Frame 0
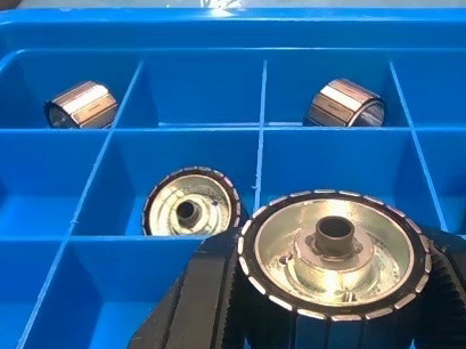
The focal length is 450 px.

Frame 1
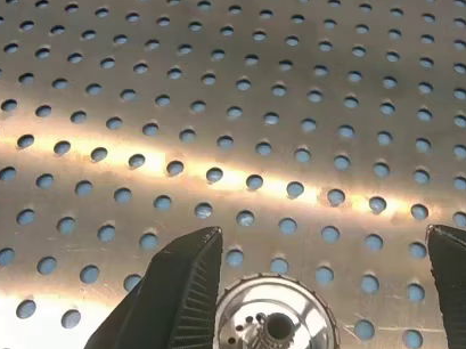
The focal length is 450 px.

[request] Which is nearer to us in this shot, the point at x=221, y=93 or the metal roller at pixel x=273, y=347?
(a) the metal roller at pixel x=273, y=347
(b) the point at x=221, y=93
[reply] a
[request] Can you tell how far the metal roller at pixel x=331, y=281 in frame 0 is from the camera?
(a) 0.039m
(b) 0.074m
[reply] b
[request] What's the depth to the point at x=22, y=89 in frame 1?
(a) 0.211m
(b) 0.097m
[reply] a
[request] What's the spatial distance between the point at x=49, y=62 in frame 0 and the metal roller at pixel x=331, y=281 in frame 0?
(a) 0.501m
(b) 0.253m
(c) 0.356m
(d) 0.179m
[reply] d
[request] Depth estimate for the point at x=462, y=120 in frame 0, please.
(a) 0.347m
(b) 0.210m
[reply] b
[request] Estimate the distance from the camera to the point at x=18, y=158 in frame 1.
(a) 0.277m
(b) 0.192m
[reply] b
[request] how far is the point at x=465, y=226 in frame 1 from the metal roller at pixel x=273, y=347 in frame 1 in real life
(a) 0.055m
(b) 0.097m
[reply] b
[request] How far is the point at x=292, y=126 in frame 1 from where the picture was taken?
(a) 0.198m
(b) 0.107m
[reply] a
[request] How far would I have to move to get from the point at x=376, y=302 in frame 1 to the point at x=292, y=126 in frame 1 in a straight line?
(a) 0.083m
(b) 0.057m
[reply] a
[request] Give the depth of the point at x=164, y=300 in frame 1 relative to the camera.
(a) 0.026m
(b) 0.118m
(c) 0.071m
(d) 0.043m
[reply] c
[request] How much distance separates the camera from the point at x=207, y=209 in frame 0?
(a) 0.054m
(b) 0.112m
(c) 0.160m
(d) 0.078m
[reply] c
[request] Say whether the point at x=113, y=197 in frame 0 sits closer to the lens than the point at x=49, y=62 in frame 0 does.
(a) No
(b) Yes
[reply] b
